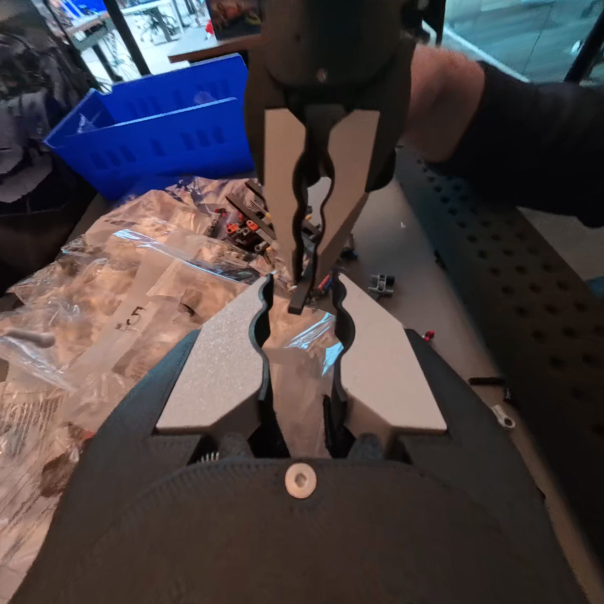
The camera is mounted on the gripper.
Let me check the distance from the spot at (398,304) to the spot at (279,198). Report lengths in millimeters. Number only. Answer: 159
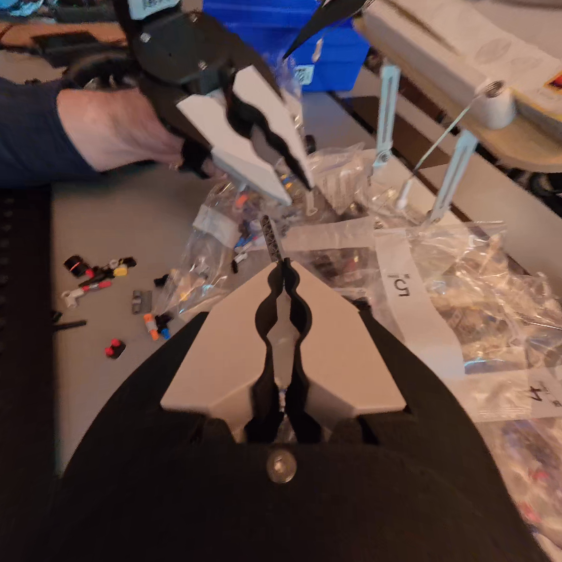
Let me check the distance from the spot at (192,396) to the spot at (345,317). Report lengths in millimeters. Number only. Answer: 56
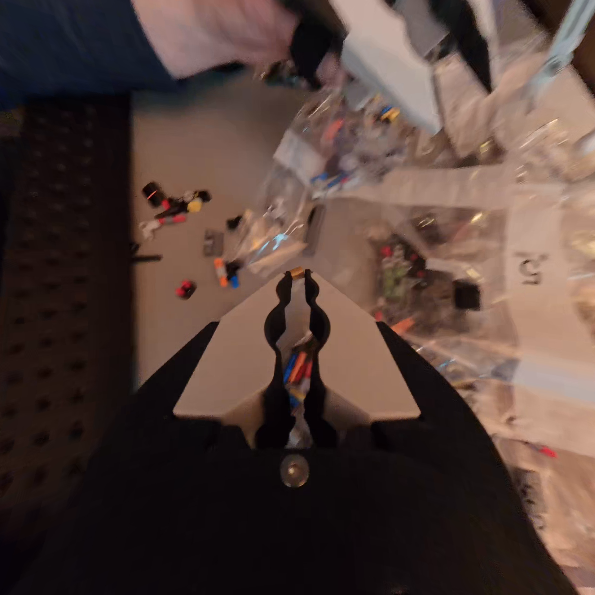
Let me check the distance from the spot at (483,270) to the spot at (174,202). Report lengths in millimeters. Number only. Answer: 268
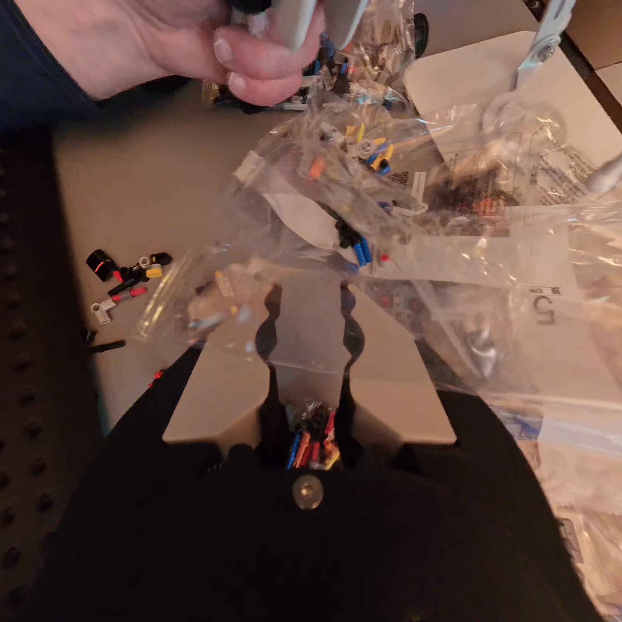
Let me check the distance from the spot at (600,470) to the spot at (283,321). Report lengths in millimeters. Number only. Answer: 210
